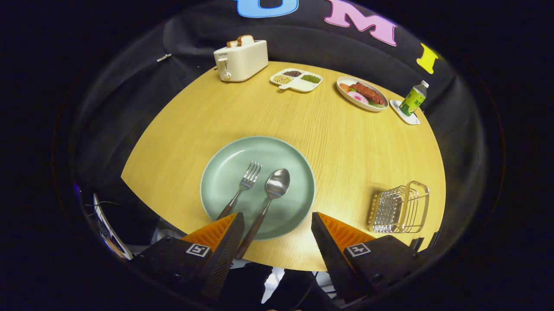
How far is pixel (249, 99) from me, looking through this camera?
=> It's 38 cm away.
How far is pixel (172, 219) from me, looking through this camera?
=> It's 21 cm away.
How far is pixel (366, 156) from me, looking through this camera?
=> It's 29 cm away.
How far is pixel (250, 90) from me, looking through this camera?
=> It's 41 cm away.
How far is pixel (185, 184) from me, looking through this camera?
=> It's 25 cm away.
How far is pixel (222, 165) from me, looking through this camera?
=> It's 26 cm away.
